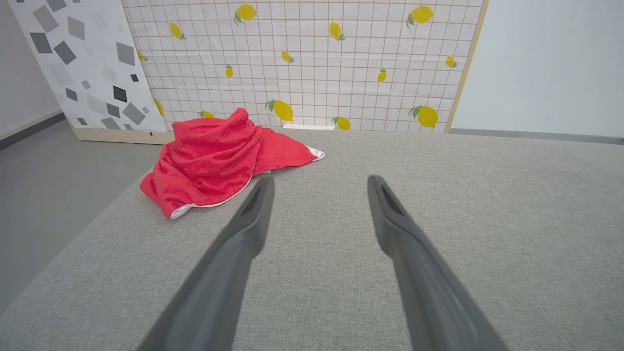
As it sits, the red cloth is 0.08 m tall.
